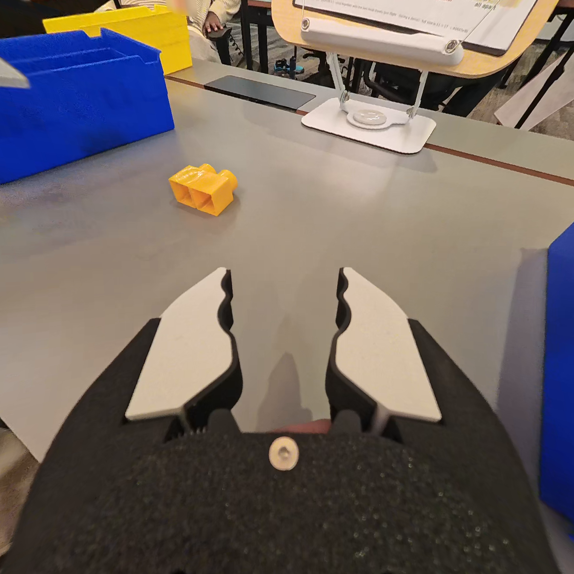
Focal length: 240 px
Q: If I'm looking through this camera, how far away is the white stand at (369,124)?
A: 17.4 inches.
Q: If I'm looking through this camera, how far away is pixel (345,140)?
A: 16.7 inches.
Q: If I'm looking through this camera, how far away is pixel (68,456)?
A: 2.1 inches.
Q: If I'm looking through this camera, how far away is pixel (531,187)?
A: 13.7 inches.
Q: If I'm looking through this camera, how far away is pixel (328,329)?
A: 8.5 inches.
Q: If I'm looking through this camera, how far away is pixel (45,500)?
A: 1.8 inches.
